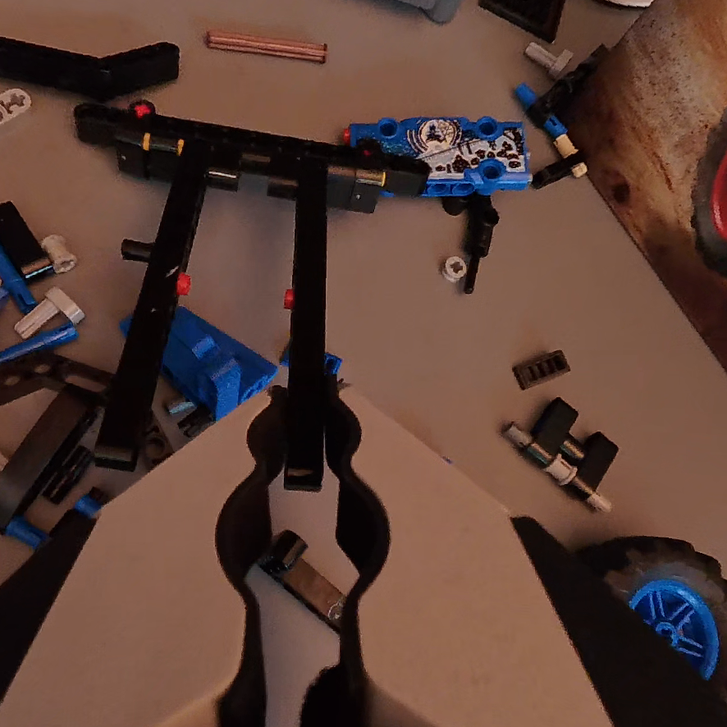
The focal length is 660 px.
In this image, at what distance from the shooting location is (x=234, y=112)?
221 millimetres

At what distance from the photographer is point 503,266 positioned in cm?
23.6

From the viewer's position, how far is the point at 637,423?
9.10 inches

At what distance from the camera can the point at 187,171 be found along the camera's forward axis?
0.598ft

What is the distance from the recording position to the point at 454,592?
0.081 meters

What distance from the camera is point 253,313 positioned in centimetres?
19.8

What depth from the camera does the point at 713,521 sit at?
228mm

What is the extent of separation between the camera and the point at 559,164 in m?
0.250
